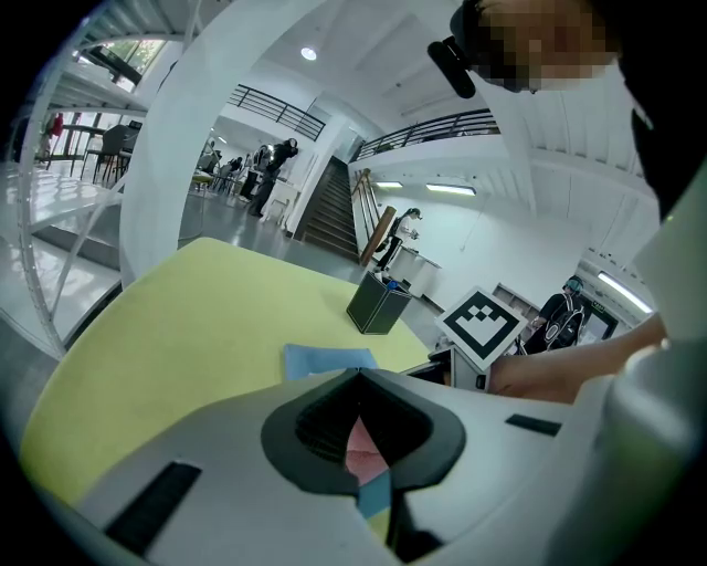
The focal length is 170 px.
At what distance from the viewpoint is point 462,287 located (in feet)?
9.347

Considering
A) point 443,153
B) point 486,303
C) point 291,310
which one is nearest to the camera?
point 486,303

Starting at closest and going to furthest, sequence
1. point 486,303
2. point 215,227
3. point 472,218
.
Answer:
point 486,303, point 215,227, point 472,218

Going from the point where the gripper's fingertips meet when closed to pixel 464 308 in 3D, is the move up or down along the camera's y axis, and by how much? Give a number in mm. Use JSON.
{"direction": "up", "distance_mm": 31}

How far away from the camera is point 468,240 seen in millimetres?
2867

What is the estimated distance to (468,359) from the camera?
0.116 metres

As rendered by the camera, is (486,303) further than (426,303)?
No

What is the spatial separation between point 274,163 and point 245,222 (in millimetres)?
1328

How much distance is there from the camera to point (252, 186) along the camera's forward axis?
3196mm

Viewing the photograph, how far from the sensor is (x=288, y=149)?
244.2cm

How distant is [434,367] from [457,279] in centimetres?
338.2

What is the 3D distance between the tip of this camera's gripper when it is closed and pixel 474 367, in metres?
0.088

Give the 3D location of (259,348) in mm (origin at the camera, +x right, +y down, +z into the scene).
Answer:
(-131, 85, 198)

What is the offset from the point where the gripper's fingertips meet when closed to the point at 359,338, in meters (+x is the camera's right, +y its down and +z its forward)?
(-0.001, 0.058, 0.228)

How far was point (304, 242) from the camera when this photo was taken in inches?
106.68

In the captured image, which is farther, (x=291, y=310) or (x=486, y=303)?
(x=291, y=310)

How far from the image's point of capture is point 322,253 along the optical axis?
105.28 inches

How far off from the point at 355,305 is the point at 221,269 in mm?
311

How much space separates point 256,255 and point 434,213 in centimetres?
401.4

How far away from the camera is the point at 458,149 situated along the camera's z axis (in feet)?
6.604

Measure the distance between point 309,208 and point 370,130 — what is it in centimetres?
467.4

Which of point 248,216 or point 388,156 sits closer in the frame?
point 248,216

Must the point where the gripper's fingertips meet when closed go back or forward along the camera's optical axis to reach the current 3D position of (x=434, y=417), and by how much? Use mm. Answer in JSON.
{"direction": "back", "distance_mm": 59}

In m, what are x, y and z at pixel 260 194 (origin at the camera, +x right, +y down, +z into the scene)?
(-1.793, -1.712, 2.628)

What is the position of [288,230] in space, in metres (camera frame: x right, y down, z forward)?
(-1.082, -0.887, 2.494)

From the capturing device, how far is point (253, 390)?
146mm

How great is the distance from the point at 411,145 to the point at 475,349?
13.902 ft
